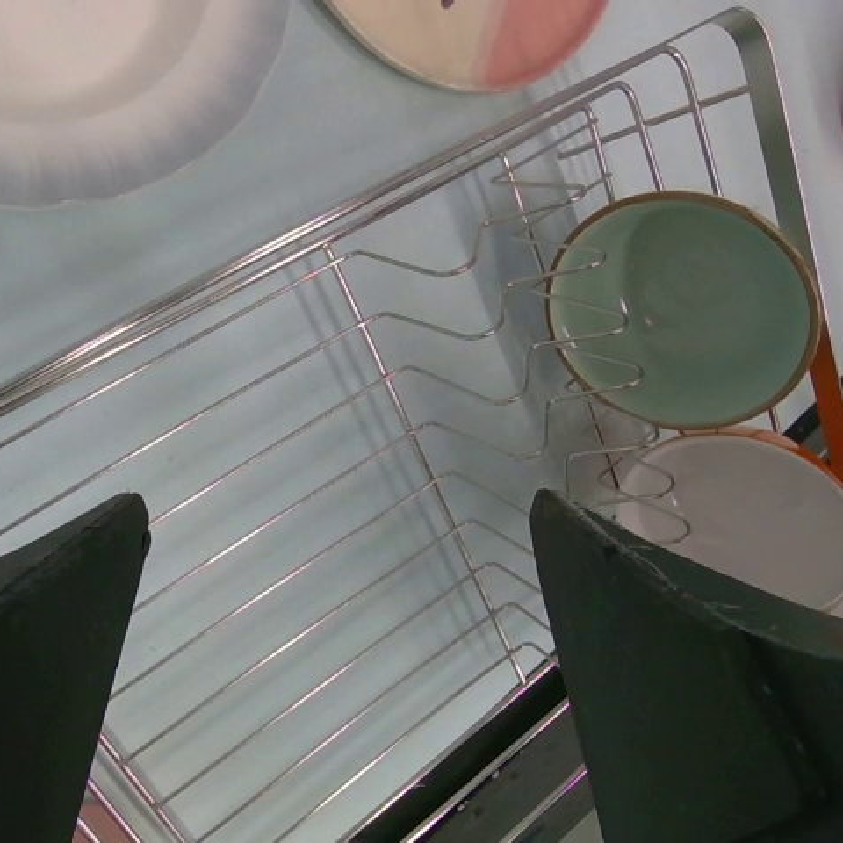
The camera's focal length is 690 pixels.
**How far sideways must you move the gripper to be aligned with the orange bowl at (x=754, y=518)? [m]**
The side offset from the fingertips to the orange bowl at (x=754, y=518) works out to 0.229 m to the right.

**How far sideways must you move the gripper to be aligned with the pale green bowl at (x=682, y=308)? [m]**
The side offset from the fingertips to the pale green bowl at (x=682, y=308) works out to 0.167 m to the right.

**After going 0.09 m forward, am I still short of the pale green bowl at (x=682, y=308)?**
yes

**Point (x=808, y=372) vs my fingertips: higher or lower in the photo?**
Point (x=808, y=372) is higher in the photo.

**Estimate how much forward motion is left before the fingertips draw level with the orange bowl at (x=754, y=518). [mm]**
Along the gripper's pointing direction, the orange bowl at (x=754, y=518) lies ahead of the fingertips by 118 mm.

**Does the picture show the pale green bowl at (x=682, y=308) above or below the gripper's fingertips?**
In the picture, the pale green bowl at (x=682, y=308) is above the gripper's fingertips.

